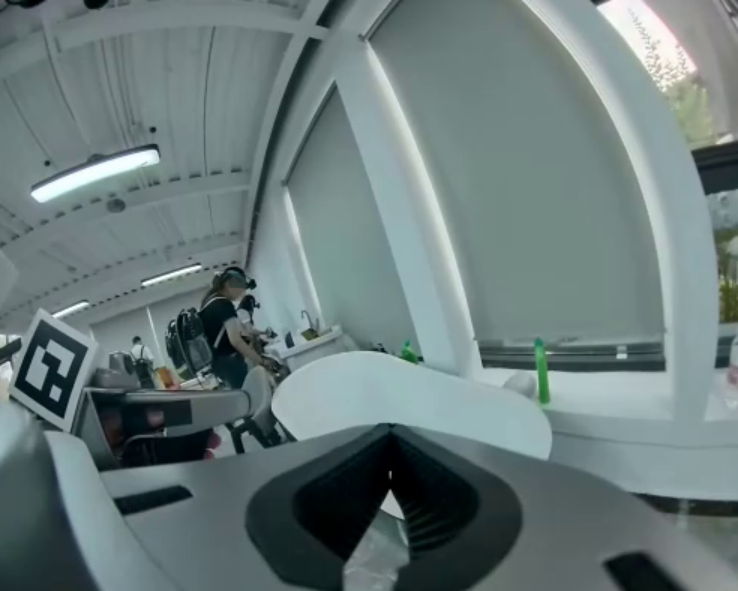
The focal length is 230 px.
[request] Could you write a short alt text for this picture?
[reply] A wide-angle view from a gripper in a bright white room, with people working in the background beside large covered windows.
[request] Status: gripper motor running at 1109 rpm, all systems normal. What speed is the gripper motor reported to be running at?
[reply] The gripper motor is reported to be running at 1109 rpm.
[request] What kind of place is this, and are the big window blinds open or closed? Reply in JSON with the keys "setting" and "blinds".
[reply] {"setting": "indoor room with a white ribbed ceiling", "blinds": "closed"}
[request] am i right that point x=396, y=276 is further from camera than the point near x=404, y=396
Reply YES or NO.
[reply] YES
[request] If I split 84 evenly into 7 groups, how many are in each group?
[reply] 12 in each group
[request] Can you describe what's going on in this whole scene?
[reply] A dark-tipped gripper fills the foreground of a bright white room with strip lights on the ceiling and large shaded windows along one side. In the background, someone wearing headgear and a backpack stands near a sink, with other people nearby. A black-and-white square marker is on the left, and a green bottle stands on the window ledge.
